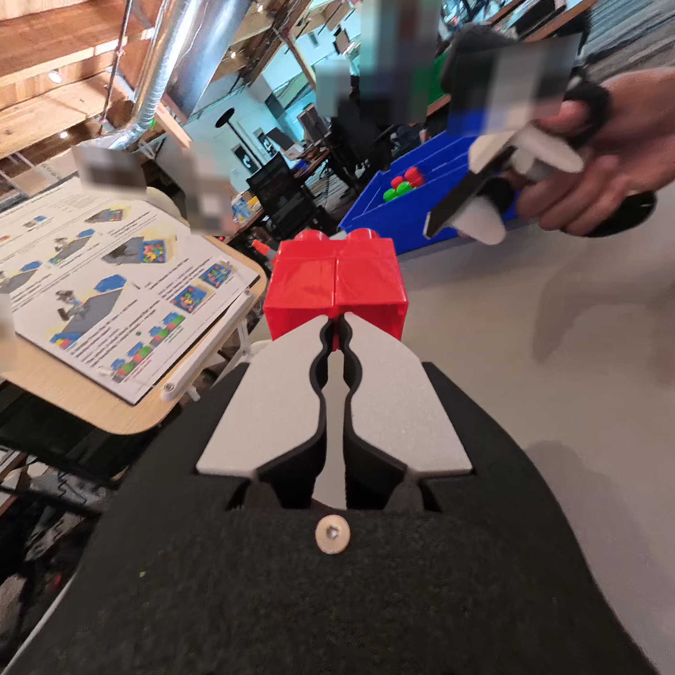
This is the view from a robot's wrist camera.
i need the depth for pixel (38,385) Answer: 35.4 cm.
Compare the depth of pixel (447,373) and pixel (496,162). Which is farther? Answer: Pixel (447,373).
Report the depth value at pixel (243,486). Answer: 6.1 cm.
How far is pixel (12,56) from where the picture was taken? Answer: 289.5 cm.
